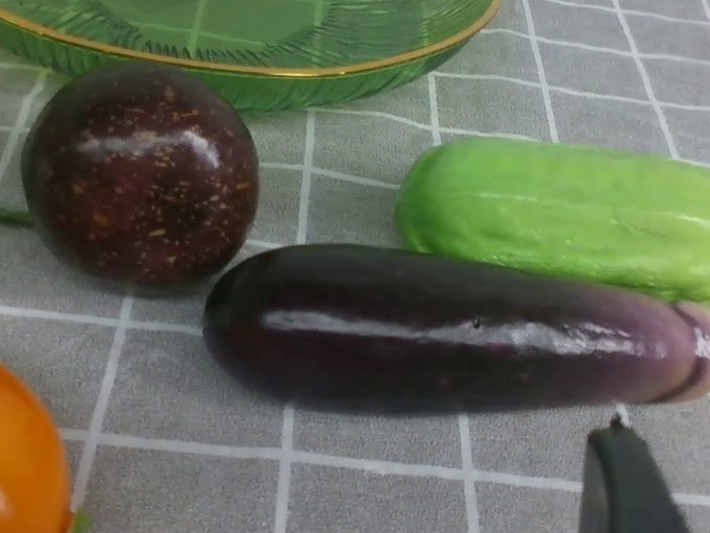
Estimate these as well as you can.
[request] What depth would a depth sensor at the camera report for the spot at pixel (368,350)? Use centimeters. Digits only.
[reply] 23.6
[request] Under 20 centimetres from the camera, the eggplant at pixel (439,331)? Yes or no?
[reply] No
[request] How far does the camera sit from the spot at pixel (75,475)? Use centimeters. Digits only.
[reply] 23.0
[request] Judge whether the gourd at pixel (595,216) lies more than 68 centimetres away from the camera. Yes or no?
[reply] No
